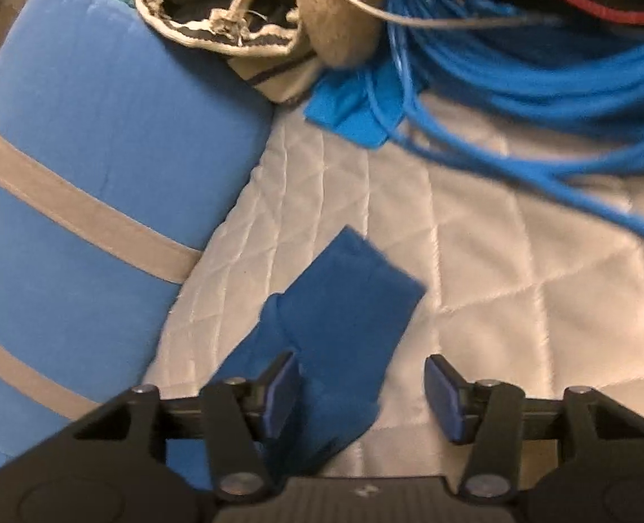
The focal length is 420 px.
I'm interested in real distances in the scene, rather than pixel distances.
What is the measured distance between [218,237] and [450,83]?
25.7cm

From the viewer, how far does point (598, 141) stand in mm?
144

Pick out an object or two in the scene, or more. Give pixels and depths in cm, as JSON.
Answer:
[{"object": "outstretched sleeve", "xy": [349, 298], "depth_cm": 19.4}]

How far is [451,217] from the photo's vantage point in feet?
0.64

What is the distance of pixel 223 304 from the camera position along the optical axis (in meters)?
0.31

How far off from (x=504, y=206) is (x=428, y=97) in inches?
3.95

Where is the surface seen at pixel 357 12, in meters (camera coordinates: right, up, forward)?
(0.019, 0.159, 0.234)

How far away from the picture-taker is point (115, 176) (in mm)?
359

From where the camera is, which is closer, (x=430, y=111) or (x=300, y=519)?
(x=300, y=519)

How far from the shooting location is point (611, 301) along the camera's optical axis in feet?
0.40

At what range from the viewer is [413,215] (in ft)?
0.71

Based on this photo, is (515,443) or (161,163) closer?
(515,443)

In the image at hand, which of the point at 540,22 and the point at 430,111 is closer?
the point at 540,22

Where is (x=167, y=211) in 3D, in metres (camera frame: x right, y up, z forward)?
(-0.149, 0.048, 0.384)

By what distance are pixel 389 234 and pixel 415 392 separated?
0.09 meters

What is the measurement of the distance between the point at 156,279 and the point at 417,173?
0.29 meters

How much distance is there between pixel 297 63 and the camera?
33.2 cm

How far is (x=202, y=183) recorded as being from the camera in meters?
0.39
